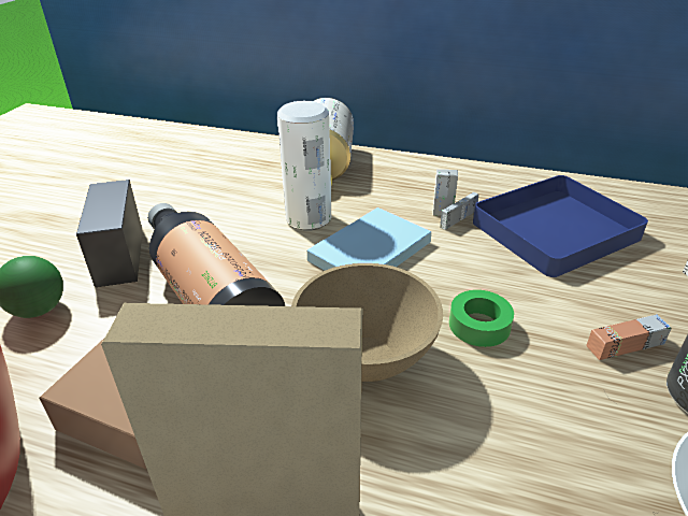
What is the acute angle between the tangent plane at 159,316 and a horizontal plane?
Roughly 0°.
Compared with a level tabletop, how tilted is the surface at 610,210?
Roughly 89°.
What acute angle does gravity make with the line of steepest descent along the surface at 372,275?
Roughly 16°.
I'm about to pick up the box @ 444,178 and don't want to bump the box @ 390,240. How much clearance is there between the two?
Roughly 0.05 m.
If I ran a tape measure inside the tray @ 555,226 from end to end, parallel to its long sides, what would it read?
Roughly 0.14 m.
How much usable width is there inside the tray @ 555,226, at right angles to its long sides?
Roughly 0.12 m.
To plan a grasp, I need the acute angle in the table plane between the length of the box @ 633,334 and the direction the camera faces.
Roughly 74°.
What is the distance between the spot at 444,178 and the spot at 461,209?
Roughly 0.04 m.
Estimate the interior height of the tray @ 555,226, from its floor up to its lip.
Roughly 0.02 m.
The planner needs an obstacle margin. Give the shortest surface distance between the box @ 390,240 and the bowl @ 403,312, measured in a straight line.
Roughly 0.04 m.
